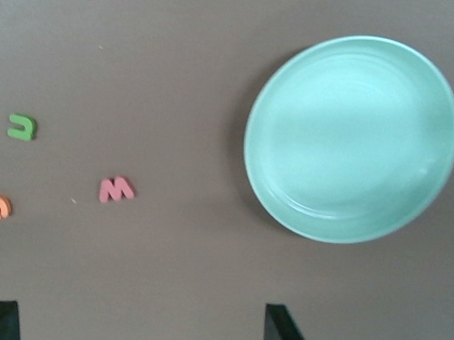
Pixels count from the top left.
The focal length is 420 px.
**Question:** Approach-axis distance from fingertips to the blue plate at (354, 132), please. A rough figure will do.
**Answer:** 0.25 metres

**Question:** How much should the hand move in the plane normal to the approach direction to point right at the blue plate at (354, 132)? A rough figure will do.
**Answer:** right 0.19 metres, up 0.06 metres

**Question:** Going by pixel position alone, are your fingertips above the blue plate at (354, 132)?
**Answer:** no

